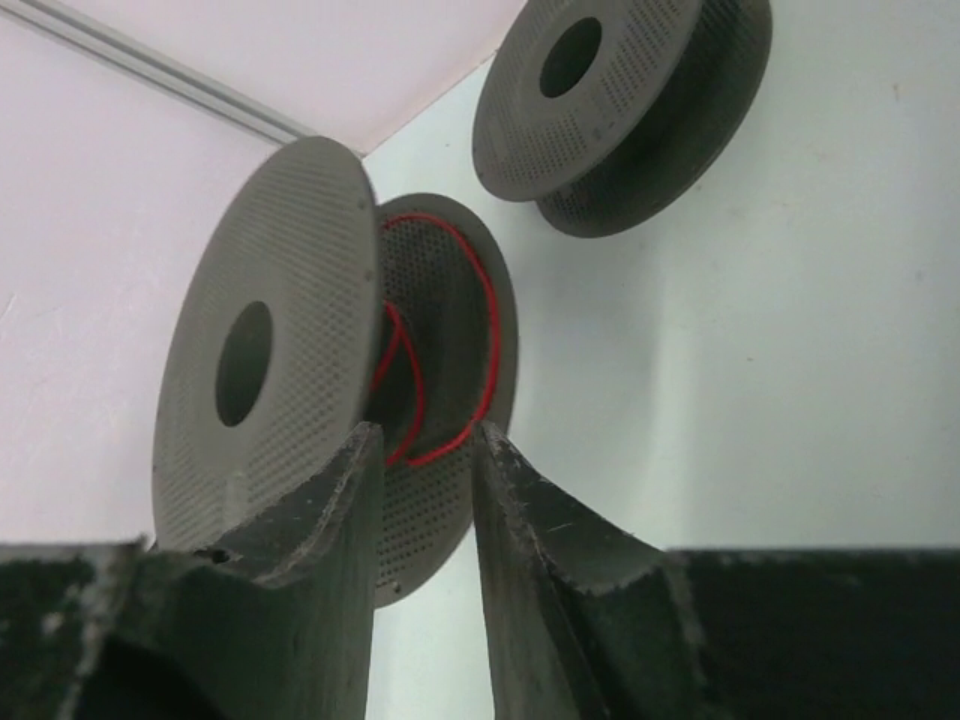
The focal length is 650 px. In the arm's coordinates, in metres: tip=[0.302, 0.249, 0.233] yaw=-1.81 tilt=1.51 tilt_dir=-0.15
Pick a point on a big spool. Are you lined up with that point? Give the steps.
Big spool: pixel (345, 326)
Going straight down, the gripper lands at: (885, 575)
Gap right in the picture: about -0.048 m
Gap up in the picture: about 0.060 m
Picture right, in the arm's axes = (cos(yaw), sin(yaw)) = (cos(-1.81), sin(-1.81)) = (-0.237, -0.972)
Picture up, in the arm's axes = (-sin(yaw), cos(yaw)) = (0.972, -0.237)
Move = gap right * picture right + gap up * picture up = -0.048 * (-0.237, -0.972) + 0.060 * (0.972, -0.237) = (0.070, 0.032) m
Goal = tip + move = (0.302, 0.249) + (0.070, 0.032) = (0.372, 0.281) m
Distance to move = sqrt(0.070^2 + 0.032^2) = 0.077 m
Lined up (within 0.02 m)? 0.077 >= 0.02, so no
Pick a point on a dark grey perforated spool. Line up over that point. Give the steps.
Dark grey perforated spool: pixel (645, 66)
Going straight down, the gripper lands at: (885, 575)
Gap right in the picture: about 0.008 m, after correcting for the viewing angle (in raw pixels, the point is left of the landing spot)
Gap up in the picture: about 0.261 m
Picture right, in the arm's axes = (cos(yaw), sin(yaw)) = (cos(-1.81), sin(-1.81)) = (-0.237, -0.972)
Picture up, in the arm's axes = (-sin(yaw), cos(yaw)) = (0.972, -0.237)
Move = gap right * picture right + gap up * picture up = 0.008 * (-0.237, -0.972) + 0.261 * (0.972, -0.237) = (0.252, -0.070) m
Goal = tip + move = (0.302, 0.249) + (0.252, -0.070) = (0.554, 0.179) m
Distance to move = sqrt(0.252^2 + (-0.070)^2) = 0.262 m
Lined up already (within 0.02 m)? 0.262 >= 0.02, so no
